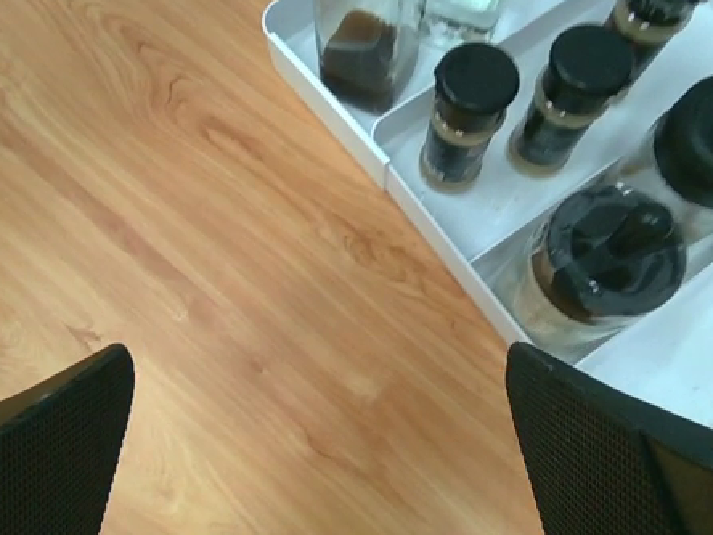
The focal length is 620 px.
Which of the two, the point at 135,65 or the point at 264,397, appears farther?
the point at 135,65

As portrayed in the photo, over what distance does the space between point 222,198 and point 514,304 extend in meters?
0.20

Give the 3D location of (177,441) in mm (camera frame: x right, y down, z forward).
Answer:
(-107, 104, 365)

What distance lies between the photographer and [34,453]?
9.6 centimetres

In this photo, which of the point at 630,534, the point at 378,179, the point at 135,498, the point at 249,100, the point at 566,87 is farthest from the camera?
the point at 249,100

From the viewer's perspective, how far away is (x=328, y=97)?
0.38m

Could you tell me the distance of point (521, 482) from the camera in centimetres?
35.9

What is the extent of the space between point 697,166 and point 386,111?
0.20 metres

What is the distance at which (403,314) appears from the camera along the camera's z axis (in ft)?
1.27

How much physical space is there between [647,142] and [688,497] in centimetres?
28.3

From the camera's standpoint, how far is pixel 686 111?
298 mm

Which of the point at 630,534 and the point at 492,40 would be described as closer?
the point at 630,534

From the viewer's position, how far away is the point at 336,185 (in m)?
0.41

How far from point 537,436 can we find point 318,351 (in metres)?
0.26

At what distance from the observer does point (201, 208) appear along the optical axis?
40.6 centimetres

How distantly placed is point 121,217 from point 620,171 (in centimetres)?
30.9

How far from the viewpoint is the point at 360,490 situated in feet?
1.17

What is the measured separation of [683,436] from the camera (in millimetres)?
91

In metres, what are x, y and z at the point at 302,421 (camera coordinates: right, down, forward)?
(-0.032, 0.092, 0.369)

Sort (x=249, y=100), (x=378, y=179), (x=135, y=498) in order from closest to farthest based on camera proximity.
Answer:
(x=135, y=498), (x=378, y=179), (x=249, y=100)

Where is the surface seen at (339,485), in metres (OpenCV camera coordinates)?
(-0.010, 0.127, 0.358)

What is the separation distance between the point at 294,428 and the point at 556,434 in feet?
0.87

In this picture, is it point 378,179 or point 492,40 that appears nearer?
point 378,179
